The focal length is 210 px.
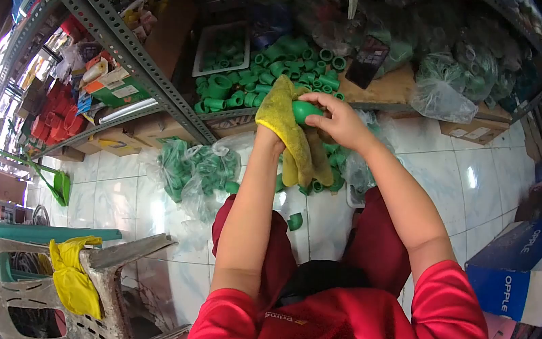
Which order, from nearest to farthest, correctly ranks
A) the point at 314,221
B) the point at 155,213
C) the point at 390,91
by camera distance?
the point at 390,91
the point at 314,221
the point at 155,213

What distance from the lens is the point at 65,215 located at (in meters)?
0.920

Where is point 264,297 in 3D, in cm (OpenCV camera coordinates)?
(-1.2, 26.6, 37.6)

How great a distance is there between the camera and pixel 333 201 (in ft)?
2.616

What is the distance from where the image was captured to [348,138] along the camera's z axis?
31.4 centimetres

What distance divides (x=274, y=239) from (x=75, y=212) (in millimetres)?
1445

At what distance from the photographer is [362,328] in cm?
18.5

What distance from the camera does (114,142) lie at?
0.780 metres

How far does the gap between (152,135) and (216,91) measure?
1.342 ft

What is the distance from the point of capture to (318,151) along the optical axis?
49.2 cm

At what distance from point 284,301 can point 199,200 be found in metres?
0.546

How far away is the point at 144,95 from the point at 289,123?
51.3 centimetres

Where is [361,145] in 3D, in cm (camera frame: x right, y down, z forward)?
(14.5, -3.8, 31.1)

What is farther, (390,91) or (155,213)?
(155,213)

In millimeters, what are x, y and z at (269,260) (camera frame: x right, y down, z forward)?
(-2, 184, 397)

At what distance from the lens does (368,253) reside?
14.90 inches

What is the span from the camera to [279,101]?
1.117 feet

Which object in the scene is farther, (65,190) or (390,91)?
(65,190)

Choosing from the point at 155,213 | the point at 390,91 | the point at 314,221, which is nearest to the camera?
the point at 390,91

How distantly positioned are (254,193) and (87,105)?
69.7 centimetres

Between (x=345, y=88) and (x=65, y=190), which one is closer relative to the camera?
(x=345, y=88)

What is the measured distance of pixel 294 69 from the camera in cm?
57.8

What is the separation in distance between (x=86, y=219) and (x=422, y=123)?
202.1cm
